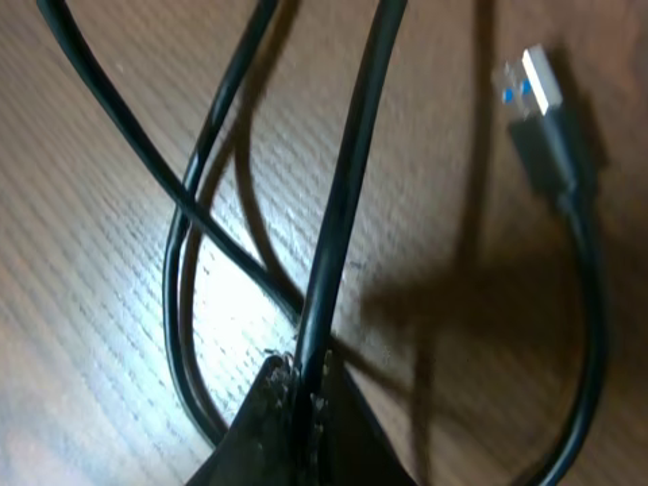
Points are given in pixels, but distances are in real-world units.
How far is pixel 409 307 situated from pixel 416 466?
46 mm

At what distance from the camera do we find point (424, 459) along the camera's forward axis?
12.3 centimetres

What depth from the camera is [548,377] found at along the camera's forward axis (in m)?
0.113

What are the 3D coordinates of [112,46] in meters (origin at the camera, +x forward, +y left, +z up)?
(0.125, 0.063, 0.059)

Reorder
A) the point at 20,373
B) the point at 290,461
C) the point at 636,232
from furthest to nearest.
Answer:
the point at 20,373 > the point at 636,232 > the point at 290,461

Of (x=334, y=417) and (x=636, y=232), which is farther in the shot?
(x=636, y=232)

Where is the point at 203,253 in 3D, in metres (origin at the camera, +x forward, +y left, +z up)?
(0.129, 0.036, -0.003)

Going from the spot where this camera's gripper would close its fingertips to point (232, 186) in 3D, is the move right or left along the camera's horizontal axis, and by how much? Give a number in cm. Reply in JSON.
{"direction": "left", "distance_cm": 1.9}

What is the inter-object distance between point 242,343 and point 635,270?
0.102 m

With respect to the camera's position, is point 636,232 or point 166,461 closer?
point 636,232

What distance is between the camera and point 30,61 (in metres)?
0.133

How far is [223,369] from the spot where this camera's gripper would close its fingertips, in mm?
46

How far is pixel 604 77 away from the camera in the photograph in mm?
100

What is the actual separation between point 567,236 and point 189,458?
130 mm

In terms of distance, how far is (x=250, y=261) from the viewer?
125 millimetres

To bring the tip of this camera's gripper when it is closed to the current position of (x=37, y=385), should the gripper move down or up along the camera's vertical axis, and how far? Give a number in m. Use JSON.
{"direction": "down", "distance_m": 0.018}

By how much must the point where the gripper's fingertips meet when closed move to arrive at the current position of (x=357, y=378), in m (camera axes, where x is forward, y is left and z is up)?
(0.029, -0.016, -0.004)

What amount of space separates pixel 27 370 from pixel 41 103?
96 millimetres

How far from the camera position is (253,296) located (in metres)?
0.127

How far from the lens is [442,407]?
12.0 cm

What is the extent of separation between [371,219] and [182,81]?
66mm

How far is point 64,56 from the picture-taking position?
0.130 meters

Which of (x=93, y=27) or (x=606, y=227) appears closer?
(x=606, y=227)

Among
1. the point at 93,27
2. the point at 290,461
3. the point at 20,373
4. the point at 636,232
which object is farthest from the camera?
the point at 20,373

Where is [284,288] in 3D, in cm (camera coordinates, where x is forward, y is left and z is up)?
(12.5, 1.2, -1.3)

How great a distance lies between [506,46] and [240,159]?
0.071 metres

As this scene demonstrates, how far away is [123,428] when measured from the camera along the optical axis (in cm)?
14.7
